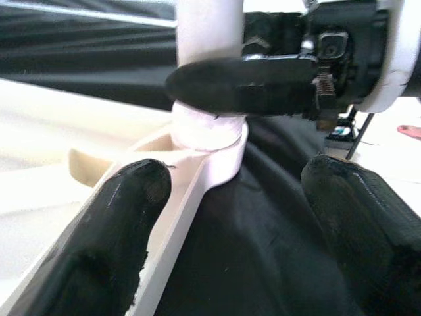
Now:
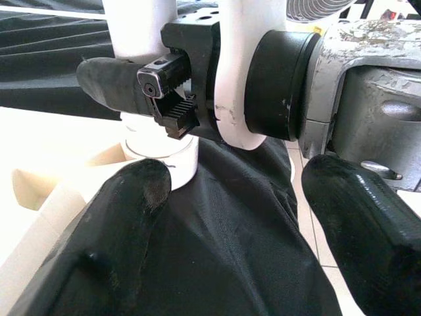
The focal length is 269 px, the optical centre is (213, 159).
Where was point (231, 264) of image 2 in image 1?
[265, 275]
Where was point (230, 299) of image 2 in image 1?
[262, 311]
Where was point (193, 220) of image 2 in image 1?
[228, 225]
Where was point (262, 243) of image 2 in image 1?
[297, 258]
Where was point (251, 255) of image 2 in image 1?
[286, 269]
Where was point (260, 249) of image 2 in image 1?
[295, 264]
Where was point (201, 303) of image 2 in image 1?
[232, 312]
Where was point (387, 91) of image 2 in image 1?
out of view
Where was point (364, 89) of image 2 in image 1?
out of view
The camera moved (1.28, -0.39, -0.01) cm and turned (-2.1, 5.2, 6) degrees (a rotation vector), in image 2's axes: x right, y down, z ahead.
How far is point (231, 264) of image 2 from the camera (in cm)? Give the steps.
In image 1: (265, 275)
Lens distortion: small
With the camera's turn undone = (265, 275) rotated by (2.1, -5.2, -6) degrees = (250, 257)
Shift in x = 250 - 231 = 19 px
Pixels from centre = 250 - 213 = 37 px
Depth = (focal length * move right - pixels from centre * move ahead) / shift = (269 * 1.28 - 37 * (-0.01)) / 19 = (344.32 - (-0.37)) / 19 = 344.69 / 19 = 18.1 cm
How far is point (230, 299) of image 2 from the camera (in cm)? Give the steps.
In image 1: (262, 311)
Lens distortion: small
With the camera's turn undone = (262, 311) rotated by (2.1, -5.2, -6) degrees = (251, 292)
Shift in x = 251 - 230 = 21 px
Pixels from centre = 251 - 213 = 38 px
Depth = (focal length * move right - pixels from centre * move ahead) / shift = (269 * 1.28 - 38 * (-0.01)) / 21 = (344.32 - (-0.38)) / 21 = 344.7 / 21 = 16.4 cm
